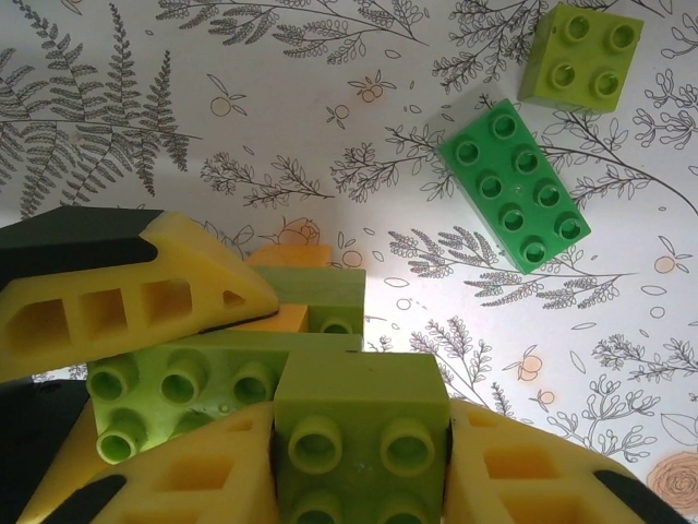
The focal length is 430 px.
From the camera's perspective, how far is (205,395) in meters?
0.097

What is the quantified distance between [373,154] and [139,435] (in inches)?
5.32

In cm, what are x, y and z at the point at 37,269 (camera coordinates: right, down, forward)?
(-6.0, 0.1, 8.0)

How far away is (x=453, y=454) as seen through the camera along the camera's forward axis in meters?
0.069

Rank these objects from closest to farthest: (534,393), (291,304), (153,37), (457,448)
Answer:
(457,448), (291,304), (153,37), (534,393)

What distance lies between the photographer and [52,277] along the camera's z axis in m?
0.081

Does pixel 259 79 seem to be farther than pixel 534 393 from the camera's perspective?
No

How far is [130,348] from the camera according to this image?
92 mm

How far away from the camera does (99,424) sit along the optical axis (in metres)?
0.100

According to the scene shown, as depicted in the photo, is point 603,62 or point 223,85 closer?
point 603,62

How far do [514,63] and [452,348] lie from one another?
12.8cm

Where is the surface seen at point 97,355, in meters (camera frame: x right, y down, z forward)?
(-0.053, 0.020, 0.089)

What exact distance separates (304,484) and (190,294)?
0.169ft

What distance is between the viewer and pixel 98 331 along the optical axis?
0.293 feet

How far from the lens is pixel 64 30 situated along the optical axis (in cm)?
17.7

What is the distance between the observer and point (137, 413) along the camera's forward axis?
99mm

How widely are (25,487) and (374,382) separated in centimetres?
8.5
